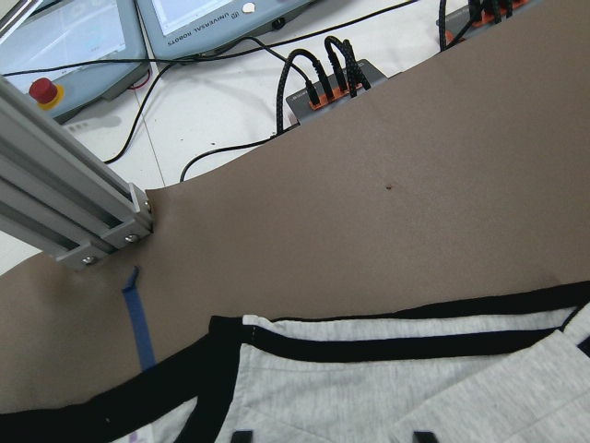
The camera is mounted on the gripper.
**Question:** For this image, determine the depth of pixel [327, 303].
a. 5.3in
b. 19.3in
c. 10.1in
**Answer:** c

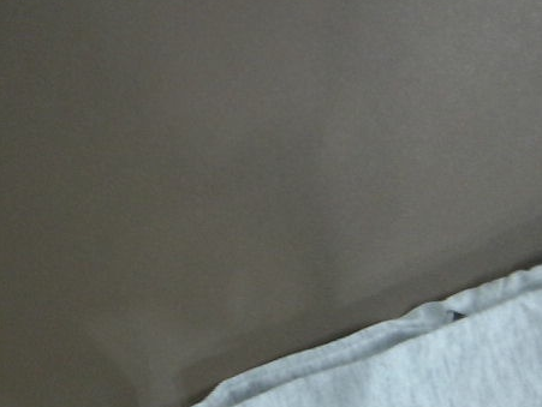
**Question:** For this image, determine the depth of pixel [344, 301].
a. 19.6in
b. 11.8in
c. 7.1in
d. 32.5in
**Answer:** c

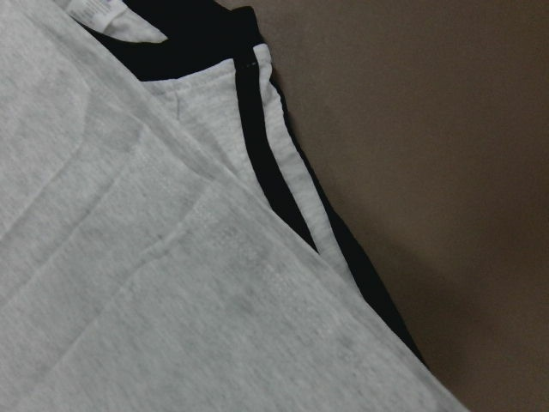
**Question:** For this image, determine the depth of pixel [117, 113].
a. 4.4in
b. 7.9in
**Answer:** b

